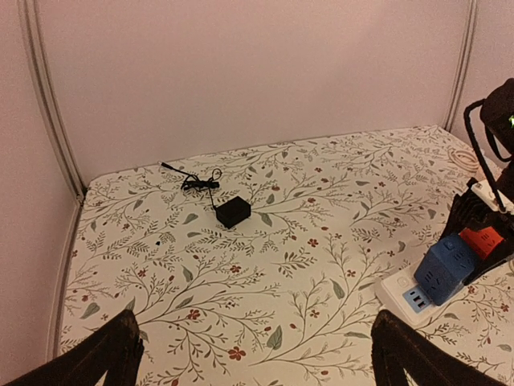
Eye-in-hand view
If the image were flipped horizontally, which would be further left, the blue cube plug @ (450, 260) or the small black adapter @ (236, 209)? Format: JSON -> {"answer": "the blue cube plug"}
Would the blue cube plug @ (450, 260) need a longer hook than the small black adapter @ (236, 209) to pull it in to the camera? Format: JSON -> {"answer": "no"}
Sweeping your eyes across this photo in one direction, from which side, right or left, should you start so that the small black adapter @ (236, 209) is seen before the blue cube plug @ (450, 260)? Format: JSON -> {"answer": "left"}
